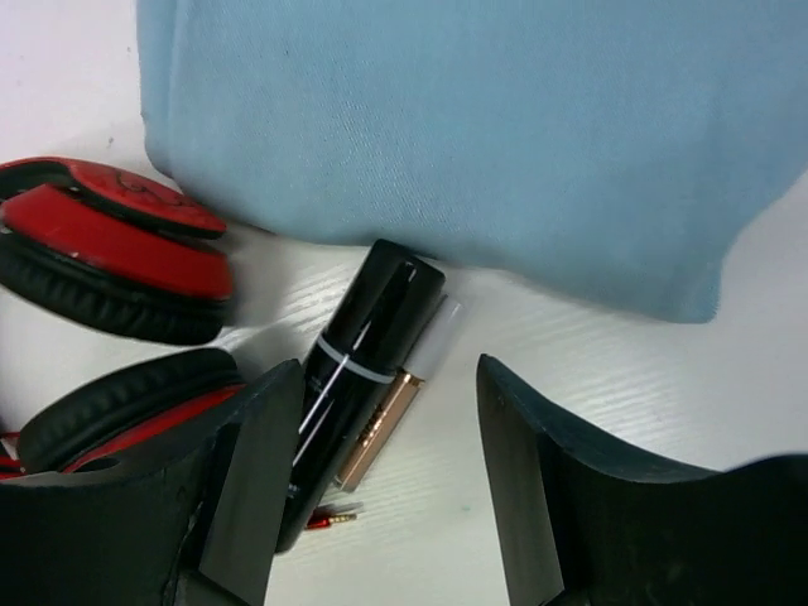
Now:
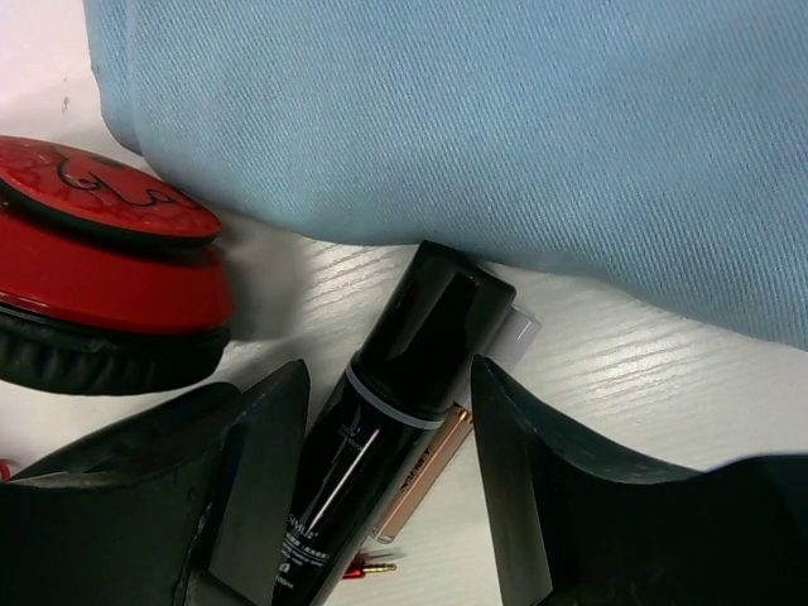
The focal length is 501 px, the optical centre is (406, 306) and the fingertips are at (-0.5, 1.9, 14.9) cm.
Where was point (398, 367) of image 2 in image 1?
[357, 331]
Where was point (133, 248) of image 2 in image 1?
[165, 234]
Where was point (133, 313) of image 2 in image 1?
[164, 276]
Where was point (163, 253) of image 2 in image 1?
[187, 242]
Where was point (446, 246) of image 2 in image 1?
[393, 242]
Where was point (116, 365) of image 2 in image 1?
[148, 314]
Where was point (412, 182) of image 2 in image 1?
[365, 192]
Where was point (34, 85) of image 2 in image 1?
[87, 129]
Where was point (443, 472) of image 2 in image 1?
[394, 432]
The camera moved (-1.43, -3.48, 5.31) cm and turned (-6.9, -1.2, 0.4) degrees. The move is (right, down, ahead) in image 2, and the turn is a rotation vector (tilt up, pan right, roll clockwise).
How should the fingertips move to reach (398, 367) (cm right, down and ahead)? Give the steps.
In image 1: (357, 331)
Lens distortion: small
With the camera's turn undone = (357, 331) rotated by (6.9, 1.2, -0.4) degrees = (367, 271)
Shift in y = 271 - 367 = -96 px
Pixels from centre = 271 - 306 = -35 px
Depth = (focal length × move down - pixels from centre × move ahead) / shift = (501 × (-3.48) - (-35) × 5.31) / (-96) = (-1743.48 - (-185.85)) / (-96) = -1557.63 / (-96) = 16.2 cm
Right of the camera = (x - centre x) × depth / focal length = (398 - 406) × 16.2 / 501 = -0.3 cm
Down from the camera = (y - centre y) × depth / focal length = (367 - 306) × 16.2 / 501 = 2.0 cm
From the fingertips = (right, down, depth) - fingertips = (-0.3, 2.0, 16.2) - (-0.5, 1.9, 14.9) = (0.2, 0.1, 1.3) cm
Between the fingers? maybe
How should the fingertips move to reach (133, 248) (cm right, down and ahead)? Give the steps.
In image 1: (165, 234)
Lens distortion: small
With the camera's turn undone = (165, 234) rotated by (6.9, 1.2, -0.4) degrees = (171, 174)
Shift in y = 174 - 248 = -74 px
Pixels from centre = 174 - 306 = -132 px
Depth = (focal length × move down - pixels from centre × move ahead) / shift = (501 × (-3.48) - (-132) × 5.31) / (-74) = (-1743.48 - (-700.92)) / (-74) = -1042.56 / (-74) = 14.1 cm
Right of the camera = (x - centre x) × depth / focal length = (133 - 406) × 14.1 / 501 = -7.7 cm
Down from the camera = (y - centre y) × depth / focal length = (248 - 306) × 14.1 / 501 = -1.6 cm
From the fingertips = (right, down, depth) - fingertips = (-7.7, -1.6, 14.1) - (-0.5, 1.9, 14.9) = (-7.2, -3.5, -0.8) cm
Between the fingers? no
